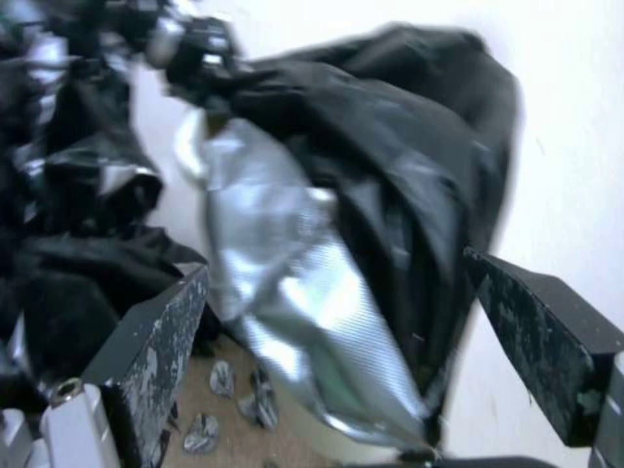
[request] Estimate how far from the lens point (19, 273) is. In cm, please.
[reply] 39.8 centimeters.
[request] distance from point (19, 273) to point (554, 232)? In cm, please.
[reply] 70.5 centimeters.
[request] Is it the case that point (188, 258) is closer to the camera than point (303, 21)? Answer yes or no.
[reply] No.
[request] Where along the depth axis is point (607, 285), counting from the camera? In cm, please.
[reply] 41.6 centimeters.
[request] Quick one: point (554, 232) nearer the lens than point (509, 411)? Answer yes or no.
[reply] Yes.
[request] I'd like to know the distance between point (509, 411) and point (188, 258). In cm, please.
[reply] 59.8 centimeters.
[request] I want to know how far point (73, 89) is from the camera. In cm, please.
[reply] 65.8 centimeters.
